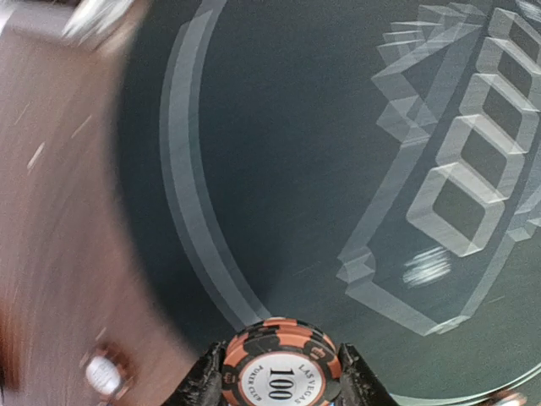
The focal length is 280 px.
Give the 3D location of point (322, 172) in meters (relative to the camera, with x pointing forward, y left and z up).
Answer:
(0.143, -0.023, 0.020)

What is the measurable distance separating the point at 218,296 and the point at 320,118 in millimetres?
110

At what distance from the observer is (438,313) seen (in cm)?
14.0

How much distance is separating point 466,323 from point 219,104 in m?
0.194

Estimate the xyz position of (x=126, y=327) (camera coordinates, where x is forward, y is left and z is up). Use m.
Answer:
(0.160, 0.101, -0.077)

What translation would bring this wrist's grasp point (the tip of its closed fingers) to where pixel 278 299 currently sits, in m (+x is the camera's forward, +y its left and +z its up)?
(0.055, 0.001, 0.006)

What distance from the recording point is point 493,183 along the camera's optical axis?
13.4cm

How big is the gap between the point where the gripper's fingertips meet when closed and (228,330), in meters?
0.067

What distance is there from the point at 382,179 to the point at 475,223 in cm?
6.4

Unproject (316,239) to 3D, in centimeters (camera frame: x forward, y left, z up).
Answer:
(14.5, -2.0, -1.4)

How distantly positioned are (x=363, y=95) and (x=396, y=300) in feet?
0.370

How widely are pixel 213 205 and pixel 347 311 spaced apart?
0.092m

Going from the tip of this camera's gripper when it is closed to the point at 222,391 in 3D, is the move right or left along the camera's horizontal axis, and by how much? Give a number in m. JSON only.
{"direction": "left", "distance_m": 0.019}

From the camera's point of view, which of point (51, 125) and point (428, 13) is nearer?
point (428, 13)

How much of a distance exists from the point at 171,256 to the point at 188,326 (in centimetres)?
4.3

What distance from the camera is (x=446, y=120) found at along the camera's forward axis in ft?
0.443

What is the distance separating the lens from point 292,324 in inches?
3.29

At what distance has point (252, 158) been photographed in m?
0.145

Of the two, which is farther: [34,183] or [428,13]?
[34,183]

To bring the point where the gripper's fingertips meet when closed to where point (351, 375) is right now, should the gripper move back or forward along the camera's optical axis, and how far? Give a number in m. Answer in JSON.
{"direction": "back", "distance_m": 0.023}

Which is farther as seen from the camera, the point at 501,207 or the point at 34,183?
the point at 34,183

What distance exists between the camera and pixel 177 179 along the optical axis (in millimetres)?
149

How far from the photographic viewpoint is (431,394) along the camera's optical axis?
0.467 ft

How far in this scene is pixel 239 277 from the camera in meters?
0.149

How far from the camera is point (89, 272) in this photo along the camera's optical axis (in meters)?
0.161
